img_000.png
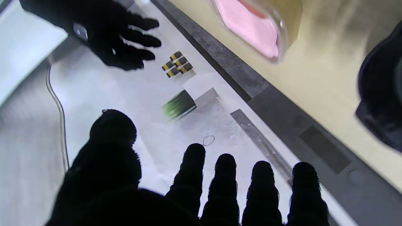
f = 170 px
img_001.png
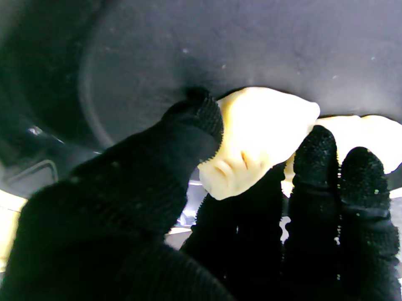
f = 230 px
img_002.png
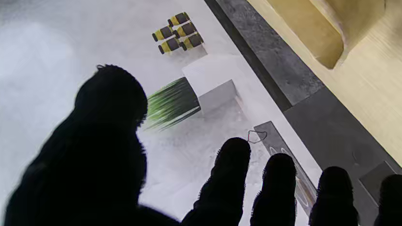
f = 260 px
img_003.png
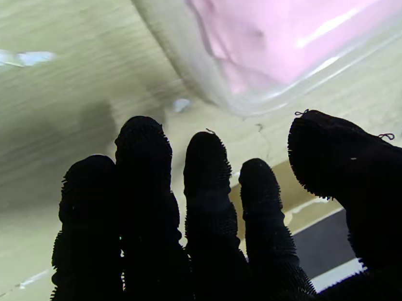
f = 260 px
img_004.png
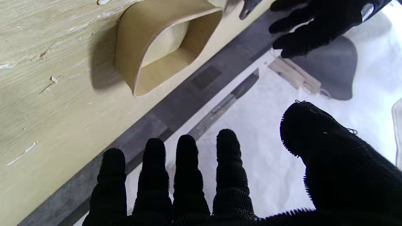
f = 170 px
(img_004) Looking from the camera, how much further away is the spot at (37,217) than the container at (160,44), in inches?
3.4
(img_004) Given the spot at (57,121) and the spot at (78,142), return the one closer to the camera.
spot at (57,121)
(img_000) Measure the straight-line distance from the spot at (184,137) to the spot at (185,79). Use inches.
8.2
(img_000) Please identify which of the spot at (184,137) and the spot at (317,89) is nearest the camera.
spot at (317,89)
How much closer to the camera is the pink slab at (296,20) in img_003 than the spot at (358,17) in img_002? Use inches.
1.7
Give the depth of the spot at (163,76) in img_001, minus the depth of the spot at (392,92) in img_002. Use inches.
-4.9
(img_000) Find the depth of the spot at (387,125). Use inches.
6.9
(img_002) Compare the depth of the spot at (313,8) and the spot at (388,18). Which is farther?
spot at (313,8)
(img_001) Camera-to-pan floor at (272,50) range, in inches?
3.0
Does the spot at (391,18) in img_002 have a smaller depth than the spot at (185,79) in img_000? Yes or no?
yes
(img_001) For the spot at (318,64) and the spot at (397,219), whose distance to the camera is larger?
spot at (397,219)
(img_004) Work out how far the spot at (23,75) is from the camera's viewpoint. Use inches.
5.2
